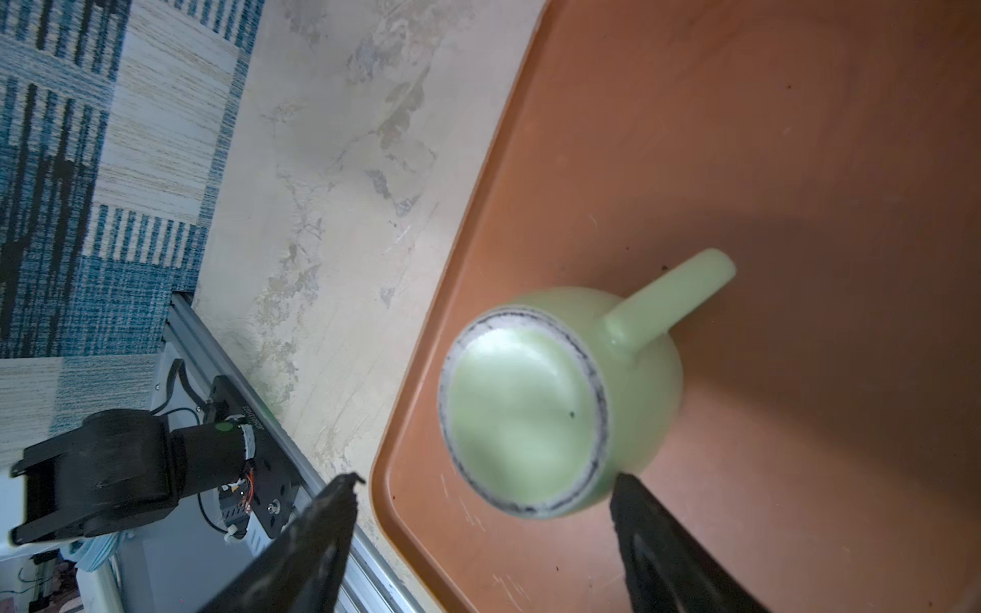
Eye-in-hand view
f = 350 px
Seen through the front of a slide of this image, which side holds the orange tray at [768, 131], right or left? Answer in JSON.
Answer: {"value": "right"}
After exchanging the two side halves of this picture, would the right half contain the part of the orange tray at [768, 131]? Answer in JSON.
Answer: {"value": "no"}
